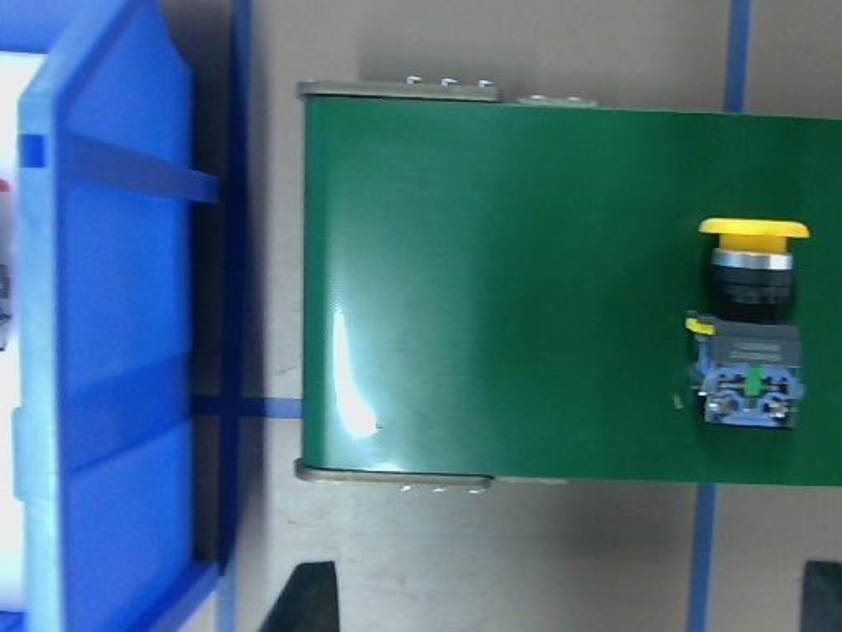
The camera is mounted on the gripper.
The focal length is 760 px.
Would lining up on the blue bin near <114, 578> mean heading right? No.
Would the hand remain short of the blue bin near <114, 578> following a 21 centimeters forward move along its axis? No.
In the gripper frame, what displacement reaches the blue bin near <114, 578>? Left: 17.2 centimeters, then down: 6.6 centimeters, then forward: 12.9 centimeters.
